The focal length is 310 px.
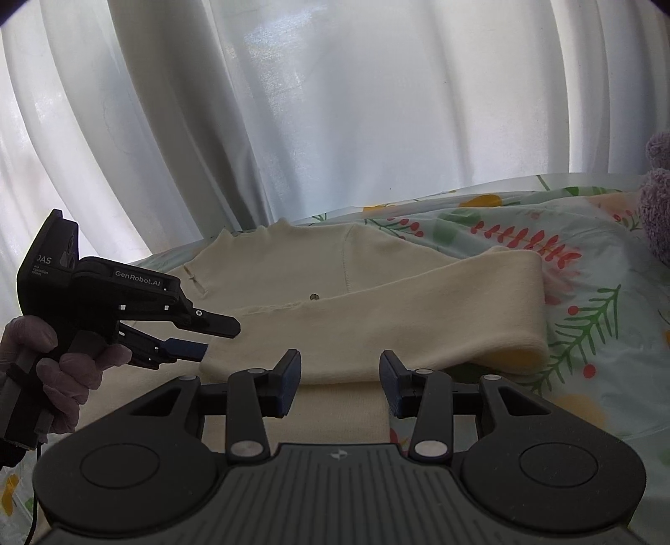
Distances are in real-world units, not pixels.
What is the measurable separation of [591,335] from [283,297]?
11.31 inches

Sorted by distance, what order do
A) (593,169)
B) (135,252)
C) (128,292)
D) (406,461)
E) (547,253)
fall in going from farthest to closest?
(135,252), (593,169), (547,253), (128,292), (406,461)

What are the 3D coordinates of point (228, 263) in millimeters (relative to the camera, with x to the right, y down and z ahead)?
(-158, -30, 425)

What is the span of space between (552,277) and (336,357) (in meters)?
0.199

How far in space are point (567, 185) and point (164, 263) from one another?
674 mm

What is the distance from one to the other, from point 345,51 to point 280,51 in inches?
3.62

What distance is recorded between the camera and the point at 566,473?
0.040 metres

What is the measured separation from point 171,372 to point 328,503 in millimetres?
292

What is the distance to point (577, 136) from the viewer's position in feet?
1.085

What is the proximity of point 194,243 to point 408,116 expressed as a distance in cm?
43.5

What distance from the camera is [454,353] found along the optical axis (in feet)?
0.572

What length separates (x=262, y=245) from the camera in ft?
1.408

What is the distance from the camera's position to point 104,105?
1.238 ft

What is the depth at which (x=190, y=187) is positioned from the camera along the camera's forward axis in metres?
0.484

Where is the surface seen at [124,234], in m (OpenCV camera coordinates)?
(-0.499, -0.117, 0.601)

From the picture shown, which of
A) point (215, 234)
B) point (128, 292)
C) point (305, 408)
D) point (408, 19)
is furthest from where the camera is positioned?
point (215, 234)

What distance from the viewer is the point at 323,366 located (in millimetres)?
229

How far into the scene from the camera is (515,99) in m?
0.331

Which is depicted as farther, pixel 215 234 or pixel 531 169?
pixel 215 234

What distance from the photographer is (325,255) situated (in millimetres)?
361

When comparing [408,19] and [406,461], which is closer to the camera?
[406,461]

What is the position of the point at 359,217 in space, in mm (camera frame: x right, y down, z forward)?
(31, -102, 466)

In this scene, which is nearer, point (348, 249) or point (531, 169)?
point (348, 249)
